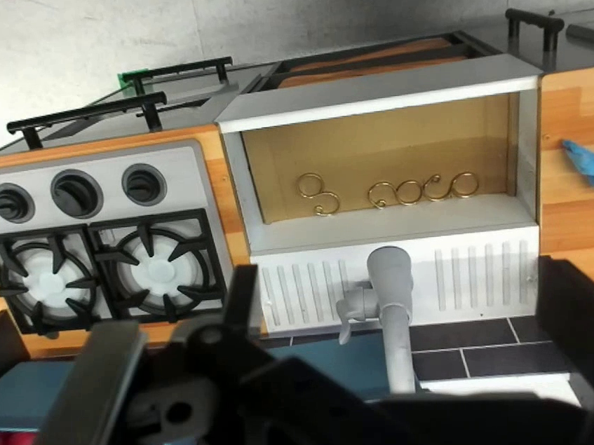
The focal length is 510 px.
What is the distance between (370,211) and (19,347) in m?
0.506

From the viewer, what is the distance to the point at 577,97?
520 mm

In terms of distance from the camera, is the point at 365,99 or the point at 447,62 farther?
the point at 447,62

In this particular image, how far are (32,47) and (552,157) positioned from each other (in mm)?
1124

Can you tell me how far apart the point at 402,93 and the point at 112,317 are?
0.436 metres

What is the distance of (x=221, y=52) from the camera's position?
3.707 feet

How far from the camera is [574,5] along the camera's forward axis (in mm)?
975

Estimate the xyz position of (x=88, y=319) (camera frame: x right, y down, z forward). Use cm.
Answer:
(-25.8, 12.1, 64.8)

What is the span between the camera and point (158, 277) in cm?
61.5

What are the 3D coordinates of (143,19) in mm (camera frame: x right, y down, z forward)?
(-329, -436, 1123)

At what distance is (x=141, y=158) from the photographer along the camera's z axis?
571mm

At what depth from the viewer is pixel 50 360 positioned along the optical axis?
69.6 cm

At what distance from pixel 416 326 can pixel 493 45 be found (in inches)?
16.68

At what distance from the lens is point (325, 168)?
2.212 ft

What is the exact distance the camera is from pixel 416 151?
65.1cm

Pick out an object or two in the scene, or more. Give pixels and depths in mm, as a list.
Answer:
- tap (391, 289): 591 mm
- stove (80, 204): 588 mm

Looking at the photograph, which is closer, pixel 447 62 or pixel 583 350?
pixel 583 350

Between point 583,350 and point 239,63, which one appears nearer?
point 583,350
